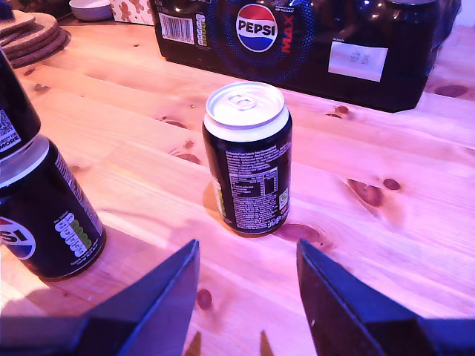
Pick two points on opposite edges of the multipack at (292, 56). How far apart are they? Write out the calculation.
Real size: about 38.0 cm
Opposite edges: (163, 56), (436, 56)
Size in the image = 436 - 163 = 273 px
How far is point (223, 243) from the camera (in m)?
0.285
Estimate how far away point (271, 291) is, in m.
0.252
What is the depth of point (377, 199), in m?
0.305
